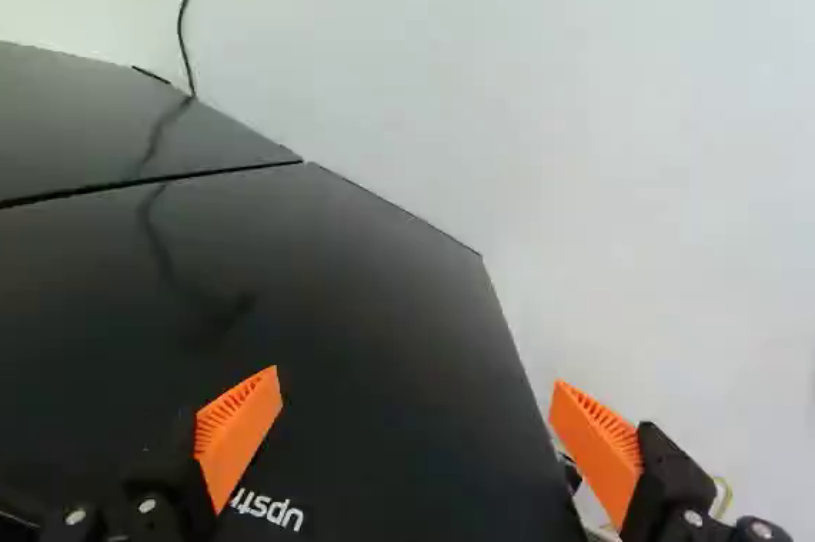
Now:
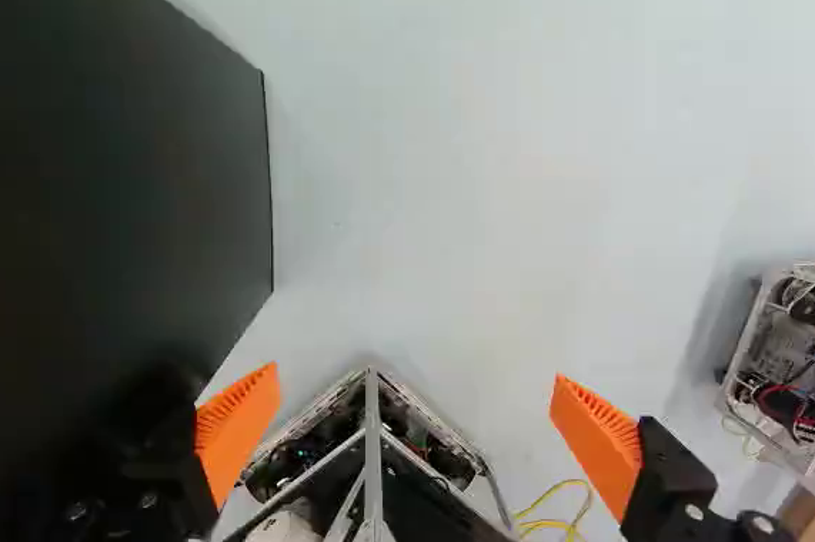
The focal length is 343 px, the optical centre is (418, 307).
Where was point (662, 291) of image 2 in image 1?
[780, 263]
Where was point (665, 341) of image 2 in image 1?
[795, 317]
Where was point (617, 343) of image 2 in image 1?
[729, 328]
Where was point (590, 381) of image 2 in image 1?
[702, 373]
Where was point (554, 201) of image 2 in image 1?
[618, 197]
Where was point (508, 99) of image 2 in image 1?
[544, 112]
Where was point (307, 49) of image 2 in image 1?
[349, 130]
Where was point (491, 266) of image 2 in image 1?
[560, 275]
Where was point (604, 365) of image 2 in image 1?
[717, 355]
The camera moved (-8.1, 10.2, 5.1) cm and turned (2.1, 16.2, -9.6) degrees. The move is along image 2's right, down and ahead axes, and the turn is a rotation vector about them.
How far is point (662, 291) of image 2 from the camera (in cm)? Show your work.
In image 1: (780, 263)
Lens distortion: too large to triangulate
Depth by eye: about 101.2 cm
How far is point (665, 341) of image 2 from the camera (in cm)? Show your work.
In image 1: (795, 317)
Lens distortion: too large to triangulate
Depth by eye: about 108.7 cm
